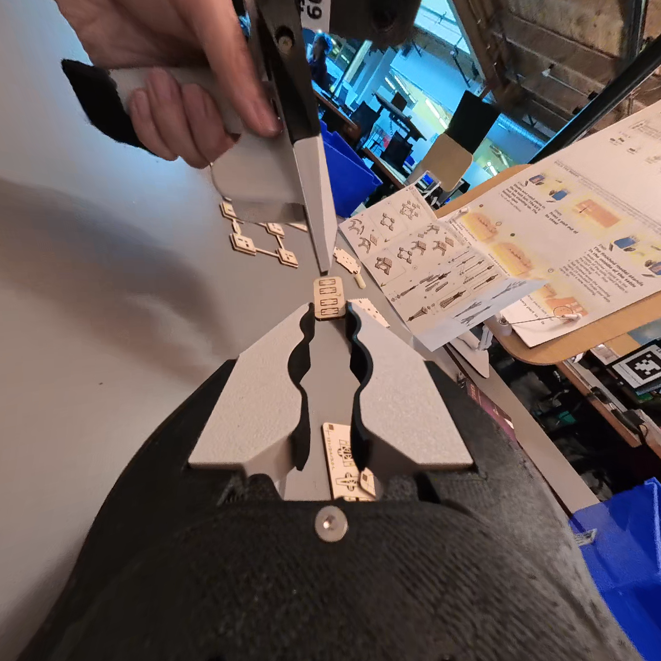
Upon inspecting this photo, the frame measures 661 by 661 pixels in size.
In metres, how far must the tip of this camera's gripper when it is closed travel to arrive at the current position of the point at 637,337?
3.273

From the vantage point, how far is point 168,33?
0.141m

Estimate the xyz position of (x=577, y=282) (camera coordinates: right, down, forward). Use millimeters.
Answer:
(353, -68, 396)

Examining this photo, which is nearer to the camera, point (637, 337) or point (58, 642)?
point (58, 642)

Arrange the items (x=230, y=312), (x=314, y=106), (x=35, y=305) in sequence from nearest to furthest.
(x=314, y=106)
(x=35, y=305)
(x=230, y=312)

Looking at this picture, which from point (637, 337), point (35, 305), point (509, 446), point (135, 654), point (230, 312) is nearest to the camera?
point (135, 654)

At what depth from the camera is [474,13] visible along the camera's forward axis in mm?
4765

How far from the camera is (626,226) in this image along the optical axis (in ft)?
1.315

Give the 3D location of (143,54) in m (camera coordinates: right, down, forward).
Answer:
(-0.101, -0.149, 0.149)

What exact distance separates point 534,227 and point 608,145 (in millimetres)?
197

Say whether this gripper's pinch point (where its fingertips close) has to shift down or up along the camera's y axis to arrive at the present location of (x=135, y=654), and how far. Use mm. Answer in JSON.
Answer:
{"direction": "down", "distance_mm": 57}

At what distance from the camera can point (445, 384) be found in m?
0.085

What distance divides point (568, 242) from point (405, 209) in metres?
0.260

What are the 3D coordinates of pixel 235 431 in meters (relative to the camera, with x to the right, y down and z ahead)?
(-0.024, 0.026, 0.070)

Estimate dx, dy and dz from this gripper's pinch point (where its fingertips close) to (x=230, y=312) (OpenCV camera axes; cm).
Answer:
(-8.4, -0.1, 8.1)

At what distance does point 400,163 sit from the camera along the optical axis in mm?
4332

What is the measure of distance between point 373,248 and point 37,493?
0.497 m

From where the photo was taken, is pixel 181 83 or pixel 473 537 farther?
pixel 181 83

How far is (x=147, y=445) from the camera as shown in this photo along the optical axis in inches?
2.61

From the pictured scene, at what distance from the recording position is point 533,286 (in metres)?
0.345

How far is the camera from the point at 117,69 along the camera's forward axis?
0.151 meters

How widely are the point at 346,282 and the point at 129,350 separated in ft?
0.982

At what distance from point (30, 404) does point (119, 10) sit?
0.638 ft

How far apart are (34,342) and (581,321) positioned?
545 millimetres

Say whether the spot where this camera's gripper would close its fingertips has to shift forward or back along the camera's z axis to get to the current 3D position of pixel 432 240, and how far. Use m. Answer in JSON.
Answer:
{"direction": "forward", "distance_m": 0.331}

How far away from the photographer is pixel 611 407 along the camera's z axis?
129.9cm

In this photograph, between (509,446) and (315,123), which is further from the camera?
(315,123)
